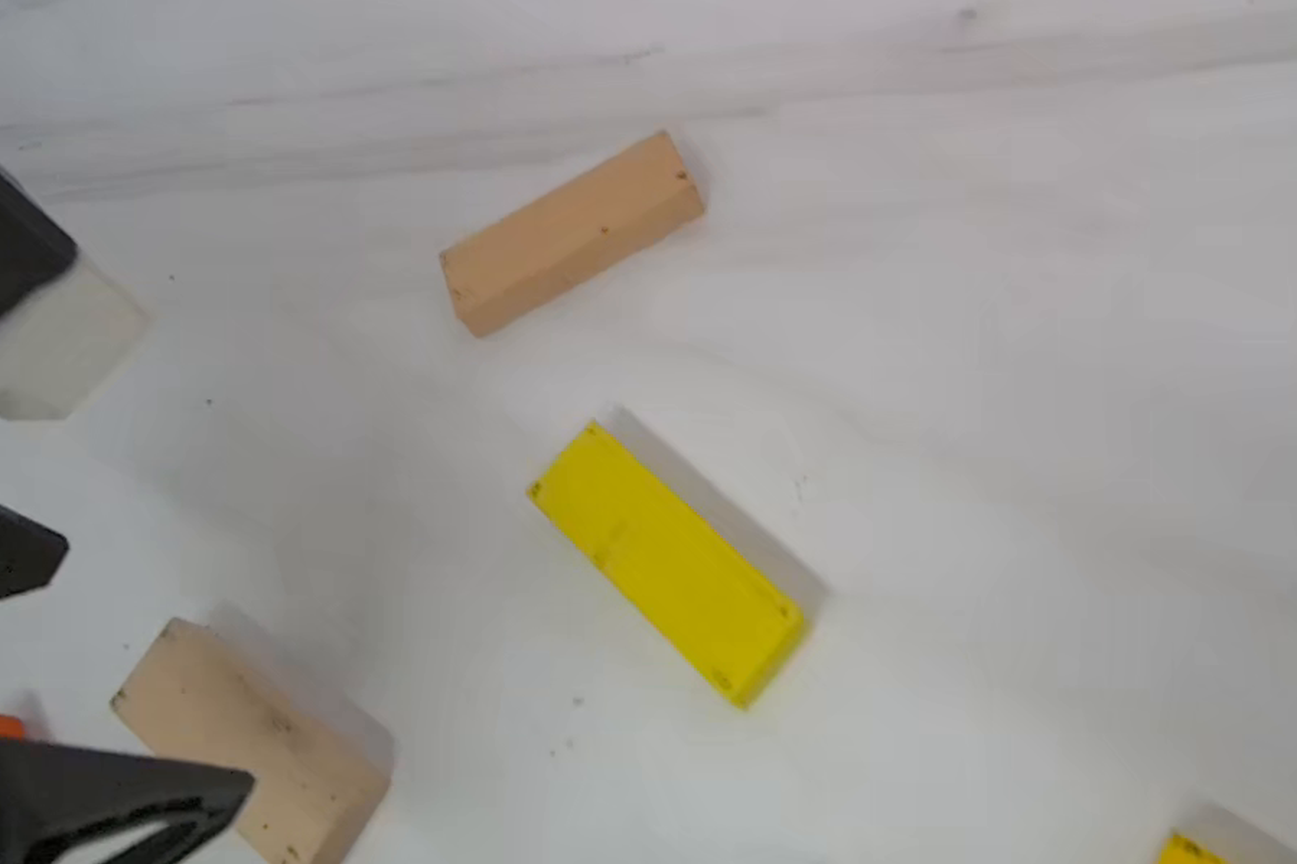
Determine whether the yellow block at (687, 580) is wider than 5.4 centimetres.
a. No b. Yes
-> a.
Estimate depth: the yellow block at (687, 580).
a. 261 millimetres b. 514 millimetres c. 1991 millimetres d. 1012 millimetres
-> a.
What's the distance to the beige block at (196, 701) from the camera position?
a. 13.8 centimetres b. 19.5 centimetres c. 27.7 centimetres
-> c.
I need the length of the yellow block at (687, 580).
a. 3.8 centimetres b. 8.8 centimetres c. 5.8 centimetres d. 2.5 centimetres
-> b.
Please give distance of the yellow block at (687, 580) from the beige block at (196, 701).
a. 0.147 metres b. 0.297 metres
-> a.
